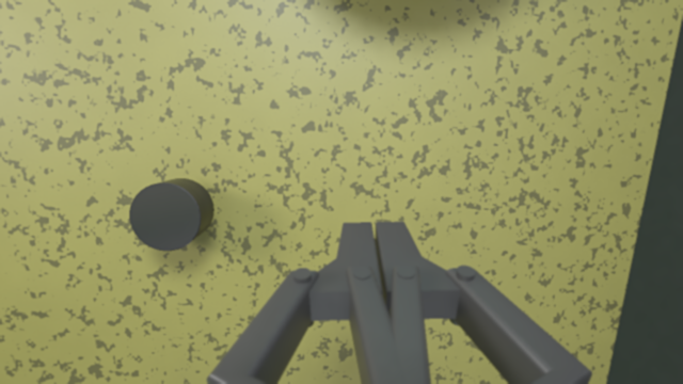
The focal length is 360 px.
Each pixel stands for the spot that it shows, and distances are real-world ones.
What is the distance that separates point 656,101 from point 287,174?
0.680ft

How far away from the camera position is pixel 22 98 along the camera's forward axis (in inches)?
7.10

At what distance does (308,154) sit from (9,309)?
18.3 centimetres

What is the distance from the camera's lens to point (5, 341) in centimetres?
19.7

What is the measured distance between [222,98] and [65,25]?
0.08 m

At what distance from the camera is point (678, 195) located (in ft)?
1.35

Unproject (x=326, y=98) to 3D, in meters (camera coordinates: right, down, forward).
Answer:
(-0.008, -0.049, 0.189)

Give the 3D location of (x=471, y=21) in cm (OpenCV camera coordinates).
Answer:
(6.8, -8.9, 18.7)

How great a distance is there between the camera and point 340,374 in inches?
8.31

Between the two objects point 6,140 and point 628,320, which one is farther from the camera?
point 628,320

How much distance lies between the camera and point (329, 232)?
0.652 ft

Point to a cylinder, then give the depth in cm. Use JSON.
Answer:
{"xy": [171, 213], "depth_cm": 17.0}

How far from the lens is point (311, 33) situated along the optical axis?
184 millimetres

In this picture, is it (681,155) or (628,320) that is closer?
(681,155)

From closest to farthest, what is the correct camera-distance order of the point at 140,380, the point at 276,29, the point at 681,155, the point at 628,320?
1. the point at 276,29
2. the point at 140,380
3. the point at 681,155
4. the point at 628,320

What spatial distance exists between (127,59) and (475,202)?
0.647ft

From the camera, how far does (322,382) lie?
21.1cm

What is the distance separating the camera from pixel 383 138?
193mm
